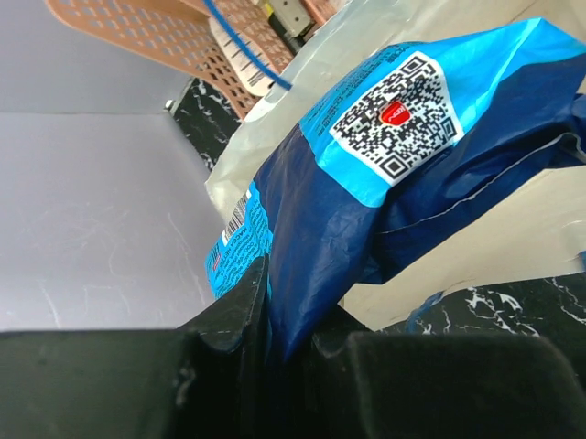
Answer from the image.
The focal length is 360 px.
Input: State how much farther from the camera the spot at x=315, y=36 is than the blue snack packet @ x=412, y=165.
(1) 0.22 metres (2) 0.13 metres
Output: (2)
Input: Of the spot at x=303, y=284 and the spot at x=120, y=65, which sits deeper in the scene?
(1) the spot at x=120, y=65 (2) the spot at x=303, y=284
Output: (1)
Input: How far away does the spot at x=461, y=416 sit from the point where this was shot?
(1) 0.04 metres (2) 0.03 metres
Output: (2)
Input: Which is farther from the spot the photo was taken from, the spot at x=162, y=265 or the spot at x=64, y=311?
(1) the spot at x=162, y=265 (2) the spot at x=64, y=311
Output: (1)
Input: Is it more than 0.9 metres from the camera to the spot at x=44, y=108?
(1) Yes (2) No
Output: (2)
